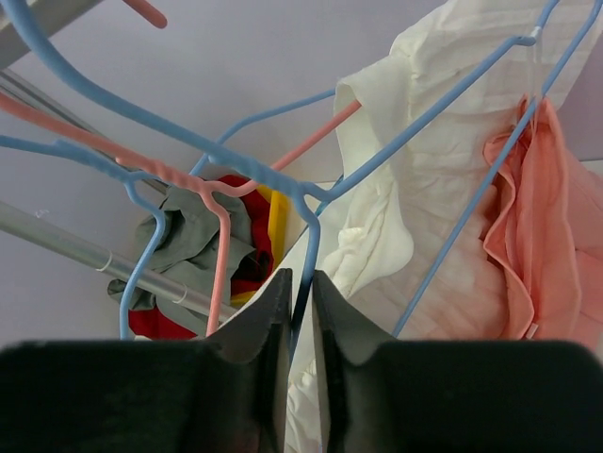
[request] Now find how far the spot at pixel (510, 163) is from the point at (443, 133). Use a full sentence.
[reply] In the real scene, the point at (443, 133) and the spot at pixel (510, 163) are separated by 5.9 centimeters, point to point.
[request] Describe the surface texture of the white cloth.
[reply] Wrinkled and creased
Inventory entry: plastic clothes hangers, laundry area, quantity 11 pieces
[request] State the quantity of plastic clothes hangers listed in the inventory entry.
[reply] The inventory entry lists 11 pieces.
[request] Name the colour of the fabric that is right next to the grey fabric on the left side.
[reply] Red
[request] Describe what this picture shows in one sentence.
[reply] A dark gripper reaches toward blue and pink plastic hangers on a metal rack, with white, salmon-pink, and grey, red and yellow fabric around them.
